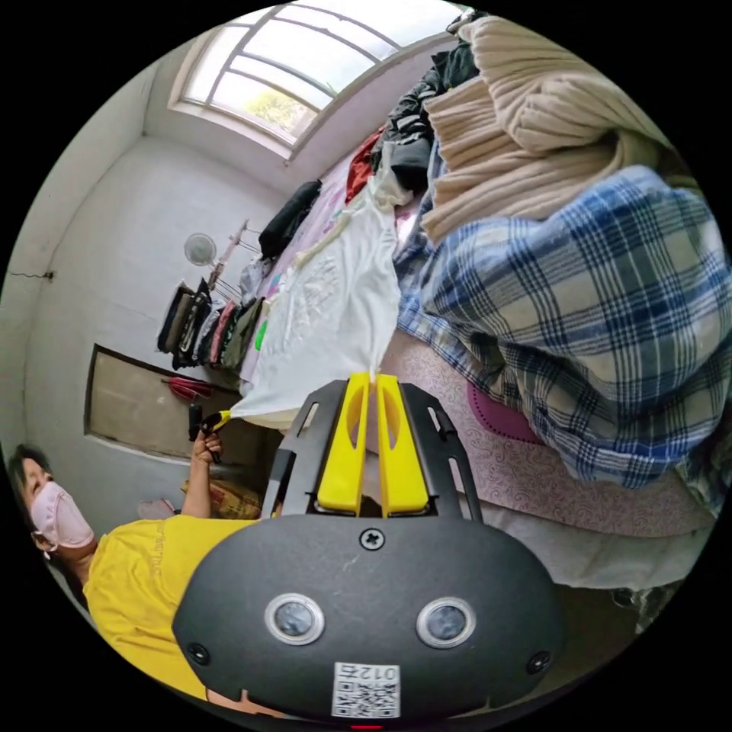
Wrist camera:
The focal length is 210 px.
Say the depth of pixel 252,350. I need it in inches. 30.9 inches
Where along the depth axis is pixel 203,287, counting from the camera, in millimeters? 922 millimeters
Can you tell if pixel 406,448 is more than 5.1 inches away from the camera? nope
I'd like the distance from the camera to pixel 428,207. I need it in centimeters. 22.0 centimeters
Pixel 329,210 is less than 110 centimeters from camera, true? yep
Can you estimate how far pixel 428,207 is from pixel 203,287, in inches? 48.7 inches
